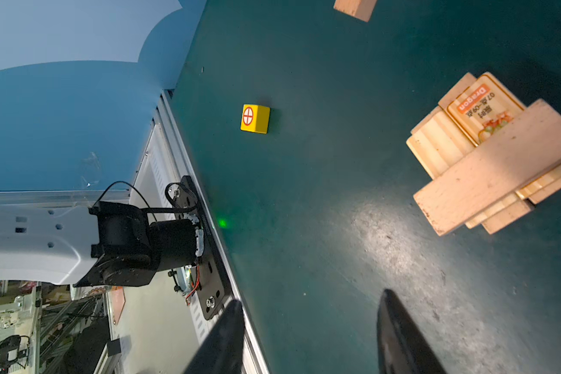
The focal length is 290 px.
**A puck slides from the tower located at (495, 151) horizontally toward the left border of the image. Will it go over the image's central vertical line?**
yes

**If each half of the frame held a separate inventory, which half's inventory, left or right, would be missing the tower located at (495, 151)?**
left

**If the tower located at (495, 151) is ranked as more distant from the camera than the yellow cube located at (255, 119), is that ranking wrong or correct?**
wrong

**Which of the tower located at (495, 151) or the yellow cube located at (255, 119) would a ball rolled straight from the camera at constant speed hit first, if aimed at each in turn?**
the tower

